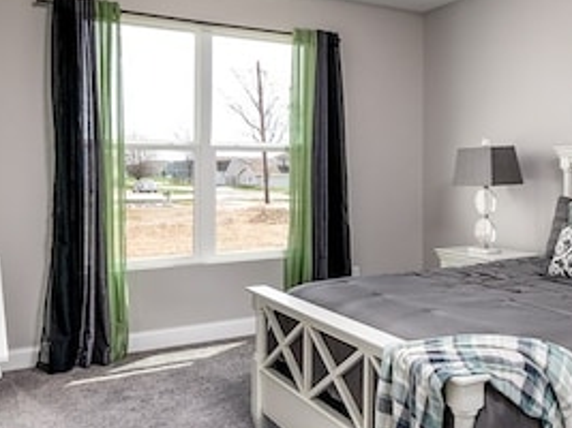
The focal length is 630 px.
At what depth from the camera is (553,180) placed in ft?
13.5

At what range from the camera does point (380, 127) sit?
5.24 metres

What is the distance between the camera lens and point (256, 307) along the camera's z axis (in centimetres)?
300

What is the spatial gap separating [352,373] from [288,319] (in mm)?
611

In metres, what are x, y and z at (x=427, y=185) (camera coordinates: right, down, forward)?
(1.26, -0.26, 5.39)

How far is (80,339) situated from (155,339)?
1.68 ft

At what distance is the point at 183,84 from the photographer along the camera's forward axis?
467cm

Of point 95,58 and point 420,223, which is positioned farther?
point 420,223

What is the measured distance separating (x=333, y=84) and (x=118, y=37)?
1.54 m

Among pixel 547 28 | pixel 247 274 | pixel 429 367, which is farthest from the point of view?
pixel 247 274

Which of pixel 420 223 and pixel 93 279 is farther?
pixel 420 223

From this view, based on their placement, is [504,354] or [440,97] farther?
[440,97]

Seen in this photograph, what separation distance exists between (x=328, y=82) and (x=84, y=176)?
6.13 ft

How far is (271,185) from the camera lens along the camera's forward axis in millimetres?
4947

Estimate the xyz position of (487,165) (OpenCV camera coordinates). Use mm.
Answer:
(1361, -325, 4050)

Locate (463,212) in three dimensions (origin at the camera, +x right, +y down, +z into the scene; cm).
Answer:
(147, -1, 498)

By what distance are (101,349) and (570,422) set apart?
3.24 meters

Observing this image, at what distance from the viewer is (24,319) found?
4301 mm

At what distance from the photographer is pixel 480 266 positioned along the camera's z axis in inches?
134

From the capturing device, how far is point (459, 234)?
5022 mm

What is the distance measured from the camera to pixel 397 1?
5.01 meters

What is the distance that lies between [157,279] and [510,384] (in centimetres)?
330

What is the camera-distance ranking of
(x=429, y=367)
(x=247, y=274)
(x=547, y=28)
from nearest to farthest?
(x=429, y=367) → (x=547, y=28) → (x=247, y=274)
